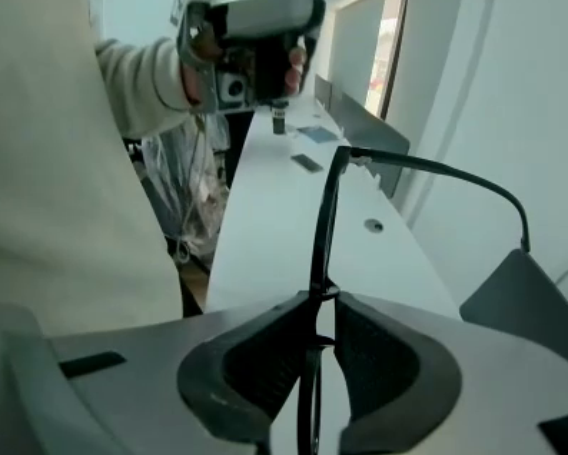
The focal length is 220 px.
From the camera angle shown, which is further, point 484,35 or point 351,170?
point 351,170

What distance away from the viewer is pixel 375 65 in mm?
1104

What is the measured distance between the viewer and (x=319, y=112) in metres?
1.578

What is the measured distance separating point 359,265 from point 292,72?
19.30 inches

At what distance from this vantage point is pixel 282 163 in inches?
36.52

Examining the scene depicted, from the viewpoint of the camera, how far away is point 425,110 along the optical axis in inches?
30.06

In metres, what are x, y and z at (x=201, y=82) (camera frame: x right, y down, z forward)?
(-0.092, -0.145, 0.189)

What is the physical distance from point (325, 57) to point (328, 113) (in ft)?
3.777

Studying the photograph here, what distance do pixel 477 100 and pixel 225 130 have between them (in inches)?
38.30

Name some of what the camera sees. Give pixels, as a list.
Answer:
- thin black glasses [324,236]

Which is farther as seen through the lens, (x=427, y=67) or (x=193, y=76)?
(x=427, y=67)

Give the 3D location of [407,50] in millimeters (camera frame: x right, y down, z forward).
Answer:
(627, -918, 773)

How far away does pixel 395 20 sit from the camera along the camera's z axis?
784 mm

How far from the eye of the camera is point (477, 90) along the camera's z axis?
0.362 meters

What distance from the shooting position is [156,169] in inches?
27.33

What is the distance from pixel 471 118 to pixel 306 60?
57.6 cm

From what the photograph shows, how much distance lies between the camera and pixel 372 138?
0.815 metres

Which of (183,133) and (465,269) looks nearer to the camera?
(465,269)
